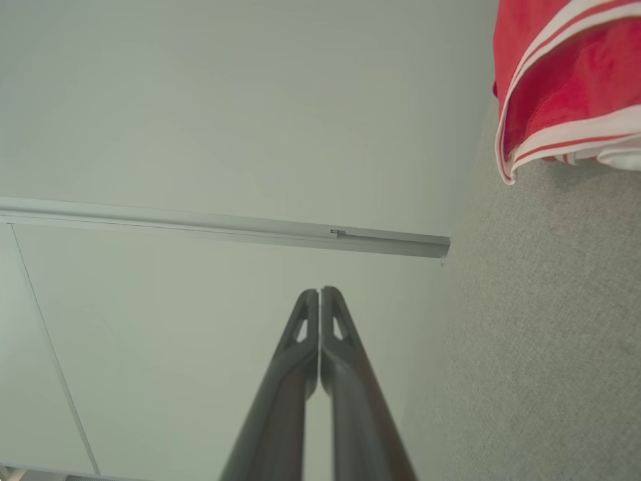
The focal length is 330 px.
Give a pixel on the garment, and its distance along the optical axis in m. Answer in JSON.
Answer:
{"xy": [615, 81], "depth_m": 0.150}

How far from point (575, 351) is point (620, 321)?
3.5 centimetres

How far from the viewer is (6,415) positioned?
0.944 metres

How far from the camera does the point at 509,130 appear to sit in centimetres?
21.4

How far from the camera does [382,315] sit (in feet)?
2.644

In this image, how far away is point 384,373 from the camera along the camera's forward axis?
2.837 feet

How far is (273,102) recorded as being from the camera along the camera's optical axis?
2.067 feet

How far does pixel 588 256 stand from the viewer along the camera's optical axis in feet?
0.621

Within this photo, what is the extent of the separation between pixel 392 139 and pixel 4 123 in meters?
0.774

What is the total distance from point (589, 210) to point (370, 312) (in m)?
0.639

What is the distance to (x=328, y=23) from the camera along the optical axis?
0.582m

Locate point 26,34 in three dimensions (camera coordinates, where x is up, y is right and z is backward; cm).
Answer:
(37.5, -53.3, -59.0)

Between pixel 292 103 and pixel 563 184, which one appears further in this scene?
pixel 292 103

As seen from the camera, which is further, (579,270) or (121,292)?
(121,292)

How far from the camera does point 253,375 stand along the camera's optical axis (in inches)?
34.31

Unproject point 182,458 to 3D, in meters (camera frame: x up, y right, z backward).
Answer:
(-0.712, -0.452, -1.006)

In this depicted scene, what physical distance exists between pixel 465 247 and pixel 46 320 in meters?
0.986

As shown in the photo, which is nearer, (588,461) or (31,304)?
(588,461)
